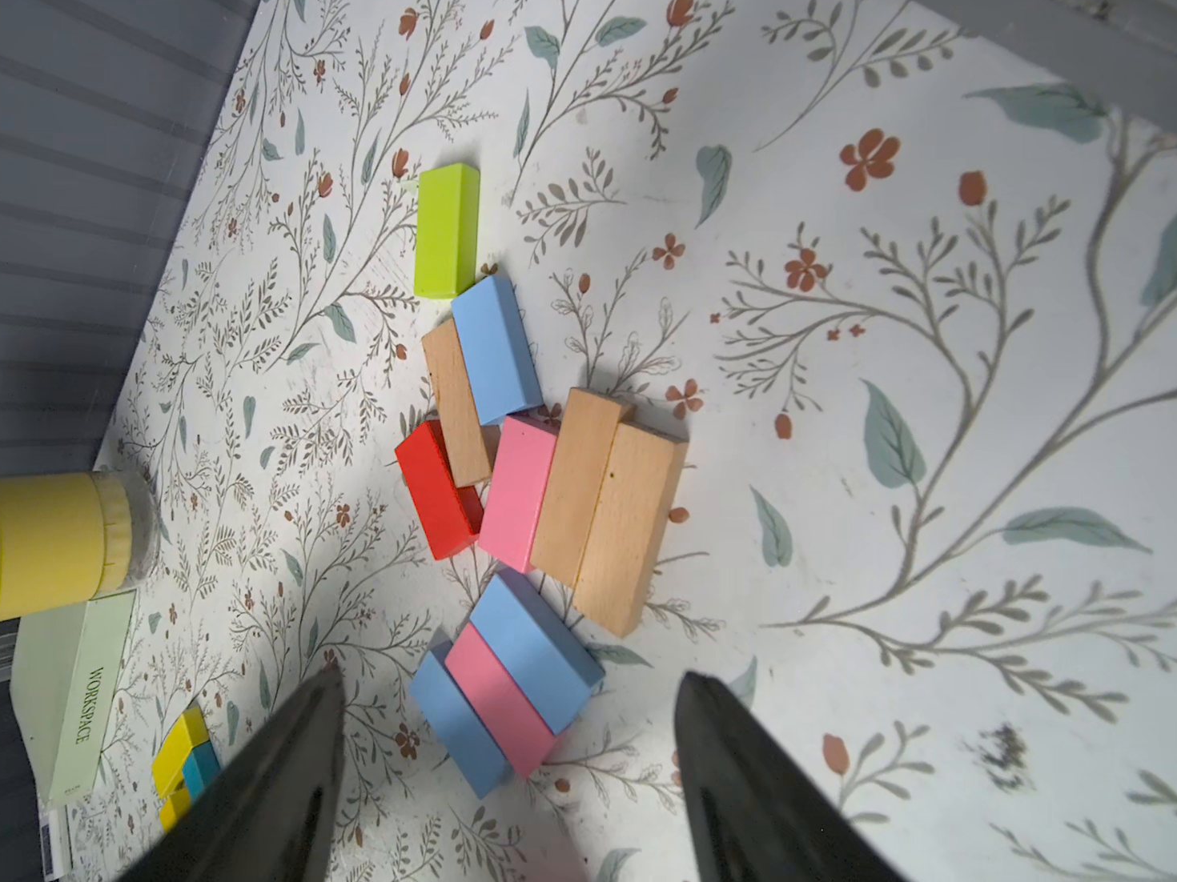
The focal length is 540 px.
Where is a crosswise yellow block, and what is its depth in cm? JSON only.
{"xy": [446, 186], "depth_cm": 26.7}
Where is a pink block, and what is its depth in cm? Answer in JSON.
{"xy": [520, 733], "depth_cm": 23.8}
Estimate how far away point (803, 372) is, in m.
0.184
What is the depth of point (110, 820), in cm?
57.9
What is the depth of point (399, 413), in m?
0.310
